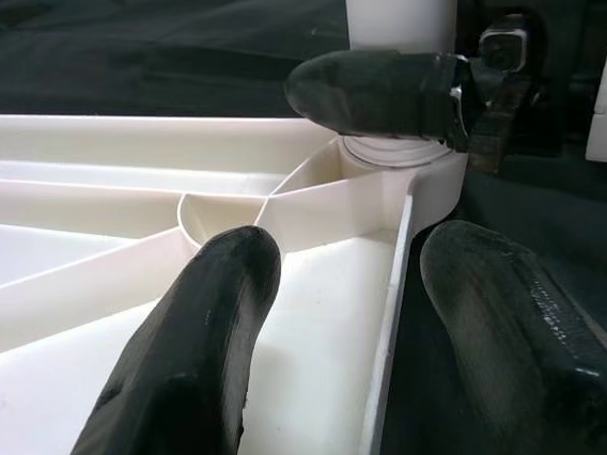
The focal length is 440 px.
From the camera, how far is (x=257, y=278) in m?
0.083

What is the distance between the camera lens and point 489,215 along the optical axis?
0.602 ft

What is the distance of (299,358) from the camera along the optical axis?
0.143 m

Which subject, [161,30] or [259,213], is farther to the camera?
[161,30]

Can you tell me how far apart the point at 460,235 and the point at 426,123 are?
0.182 ft

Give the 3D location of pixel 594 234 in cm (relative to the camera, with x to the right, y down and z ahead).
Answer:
(11.4, 0.3, 16.7)

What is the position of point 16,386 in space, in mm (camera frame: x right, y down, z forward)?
(-102, 56, 157)

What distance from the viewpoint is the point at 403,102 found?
0.129m

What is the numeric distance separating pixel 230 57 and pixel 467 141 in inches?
8.86

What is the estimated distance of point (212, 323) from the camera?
64 mm

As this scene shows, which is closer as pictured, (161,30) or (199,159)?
(199,159)

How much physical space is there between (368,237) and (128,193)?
3.88 inches

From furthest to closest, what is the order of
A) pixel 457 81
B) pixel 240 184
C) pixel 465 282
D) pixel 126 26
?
pixel 126 26
pixel 240 184
pixel 457 81
pixel 465 282

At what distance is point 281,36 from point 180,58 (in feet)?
0.246

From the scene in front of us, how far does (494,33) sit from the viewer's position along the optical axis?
11.5 centimetres

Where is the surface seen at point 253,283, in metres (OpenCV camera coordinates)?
(-0.009, 0.010, 0.081)

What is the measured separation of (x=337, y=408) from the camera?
0.130 m

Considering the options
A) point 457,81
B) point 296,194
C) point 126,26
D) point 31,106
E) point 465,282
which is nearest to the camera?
point 465,282

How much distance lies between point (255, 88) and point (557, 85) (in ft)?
0.621

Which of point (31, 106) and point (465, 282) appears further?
point (31, 106)

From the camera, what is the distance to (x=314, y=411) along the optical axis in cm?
13.0

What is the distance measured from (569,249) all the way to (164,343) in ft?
0.524

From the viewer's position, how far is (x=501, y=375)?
0.212ft
